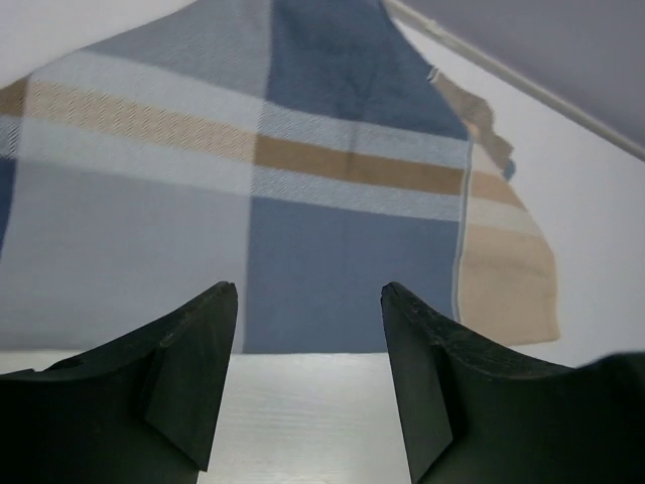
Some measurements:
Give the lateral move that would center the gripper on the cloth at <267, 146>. 4.1 centimeters to the left
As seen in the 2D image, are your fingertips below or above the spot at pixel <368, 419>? above
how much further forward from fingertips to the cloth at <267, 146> 19.0 centimeters
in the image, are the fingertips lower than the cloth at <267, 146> yes
